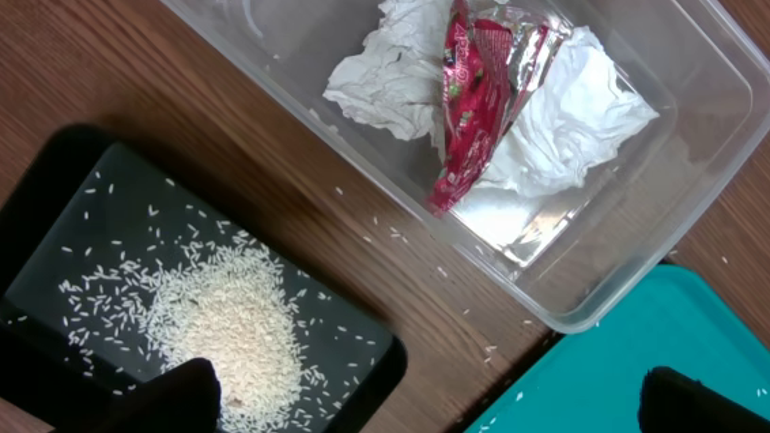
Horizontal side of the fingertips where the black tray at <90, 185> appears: left
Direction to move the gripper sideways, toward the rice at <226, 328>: left.
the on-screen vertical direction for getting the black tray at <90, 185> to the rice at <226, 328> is down
